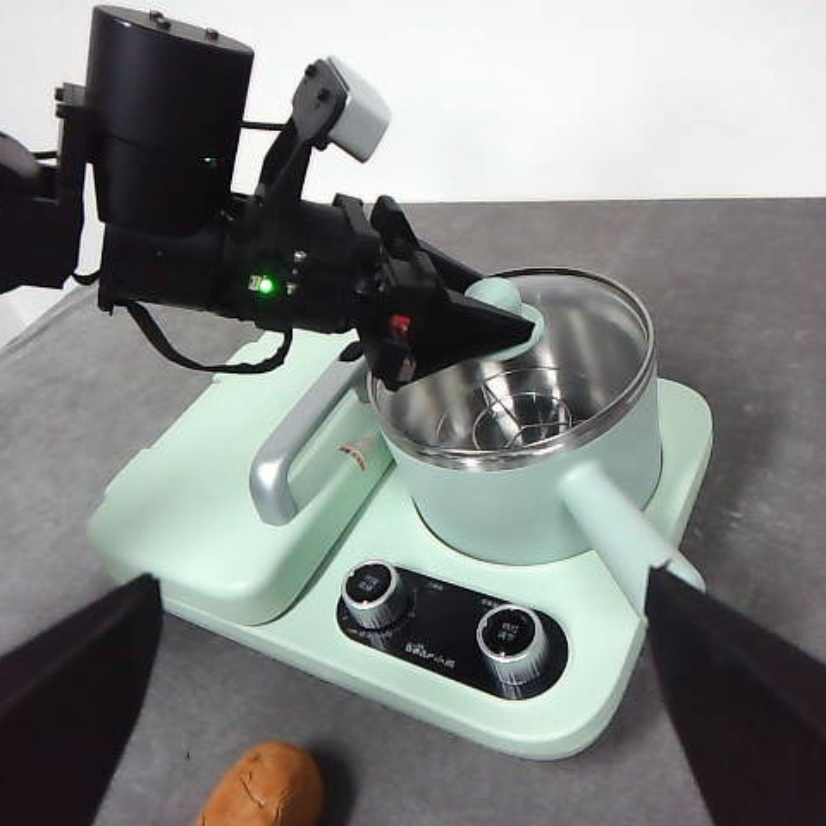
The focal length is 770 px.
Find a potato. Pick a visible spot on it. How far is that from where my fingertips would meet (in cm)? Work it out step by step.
Where the fingertips would meet: at (409, 596), depth ~ 12.3 cm
Potato: at (272, 787), depth ~ 38.9 cm
Ahead = object depth - fingertip depth = 38.9 - 12.3 = 26.6 cm
Right of the fingertips ~ -6.6 cm
Down from the fingertips ~ 15.9 cm
Distance = sqrt(ahead**2 + right**2 + down**2) = sqrt(26.6**2 + (-6.6)**2 + 15.9**2) = 31.7 cm
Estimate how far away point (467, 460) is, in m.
0.38
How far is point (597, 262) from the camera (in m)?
0.72
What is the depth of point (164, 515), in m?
0.49
